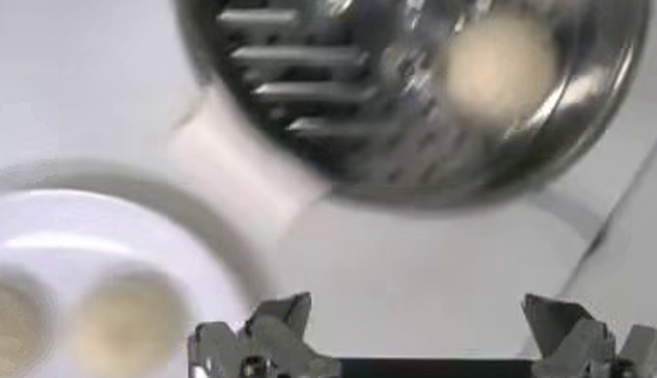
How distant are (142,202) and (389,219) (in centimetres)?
21.0

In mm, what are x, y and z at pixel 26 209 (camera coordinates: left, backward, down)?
(235, -469, 16)

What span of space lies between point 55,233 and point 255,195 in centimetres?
15.5

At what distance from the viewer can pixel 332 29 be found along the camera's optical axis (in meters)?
0.365

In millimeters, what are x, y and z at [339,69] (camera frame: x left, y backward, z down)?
(-8, -368, -79)

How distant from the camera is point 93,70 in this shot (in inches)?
18.83

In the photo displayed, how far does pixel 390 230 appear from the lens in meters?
0.511

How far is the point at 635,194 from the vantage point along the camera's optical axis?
540mm

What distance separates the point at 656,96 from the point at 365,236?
0.349 m

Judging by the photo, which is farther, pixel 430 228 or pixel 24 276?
pixel 430 228

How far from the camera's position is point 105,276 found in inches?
18.46

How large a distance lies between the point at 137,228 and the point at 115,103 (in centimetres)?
10.5

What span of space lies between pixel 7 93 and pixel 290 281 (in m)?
0.270

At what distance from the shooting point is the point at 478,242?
523 millimetres

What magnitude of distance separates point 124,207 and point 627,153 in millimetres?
480

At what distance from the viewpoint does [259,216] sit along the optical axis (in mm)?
494

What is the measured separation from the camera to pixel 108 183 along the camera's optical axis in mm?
479

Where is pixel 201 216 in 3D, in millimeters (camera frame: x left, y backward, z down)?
(105, -485, 23)

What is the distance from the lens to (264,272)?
0.492 metres

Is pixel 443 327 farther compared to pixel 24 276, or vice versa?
pixel 443 327
